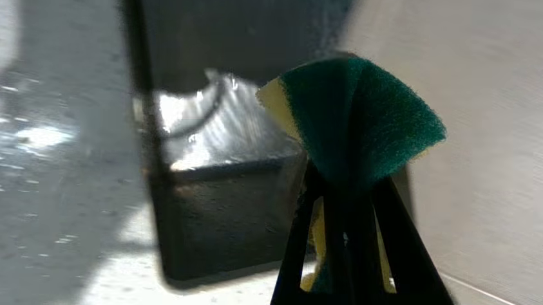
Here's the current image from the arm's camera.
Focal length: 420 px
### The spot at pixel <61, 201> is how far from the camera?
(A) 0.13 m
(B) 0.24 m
B

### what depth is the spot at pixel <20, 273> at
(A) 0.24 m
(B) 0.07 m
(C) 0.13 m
A

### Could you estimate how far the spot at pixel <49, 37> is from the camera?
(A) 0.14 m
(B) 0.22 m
B

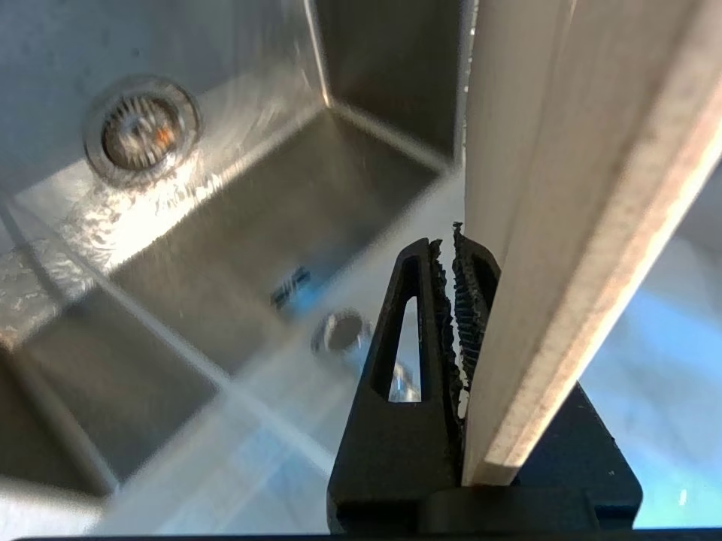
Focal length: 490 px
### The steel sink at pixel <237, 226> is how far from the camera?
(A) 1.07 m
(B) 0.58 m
B

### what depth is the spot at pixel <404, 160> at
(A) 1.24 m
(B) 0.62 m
B

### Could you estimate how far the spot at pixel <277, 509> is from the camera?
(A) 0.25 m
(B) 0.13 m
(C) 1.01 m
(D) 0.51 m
D

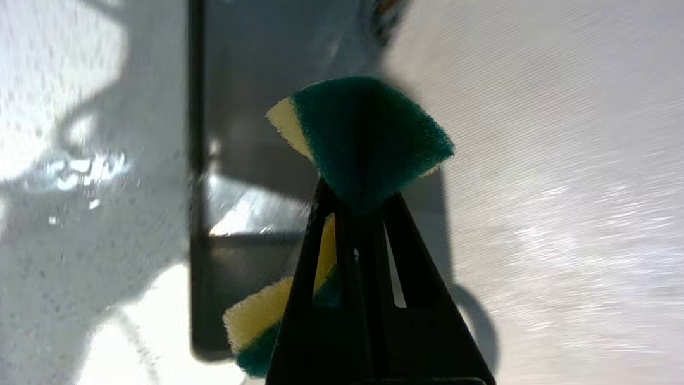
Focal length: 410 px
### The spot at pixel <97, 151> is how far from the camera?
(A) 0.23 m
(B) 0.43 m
A

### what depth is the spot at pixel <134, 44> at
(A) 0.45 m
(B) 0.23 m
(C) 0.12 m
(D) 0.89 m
B

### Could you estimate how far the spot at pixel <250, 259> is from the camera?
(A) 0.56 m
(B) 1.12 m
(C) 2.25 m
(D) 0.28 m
D

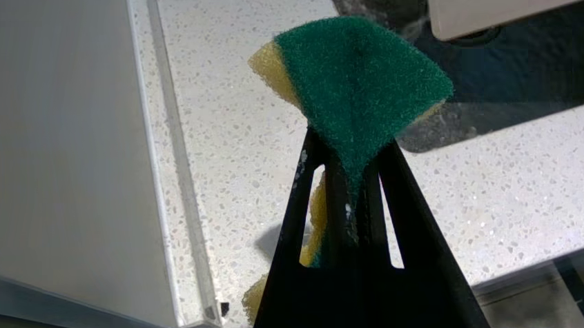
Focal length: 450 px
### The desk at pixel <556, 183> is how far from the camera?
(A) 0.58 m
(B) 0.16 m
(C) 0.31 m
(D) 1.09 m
C

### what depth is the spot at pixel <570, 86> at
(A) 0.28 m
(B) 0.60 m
B

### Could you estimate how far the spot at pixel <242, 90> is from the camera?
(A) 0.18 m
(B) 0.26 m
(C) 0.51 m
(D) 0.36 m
D

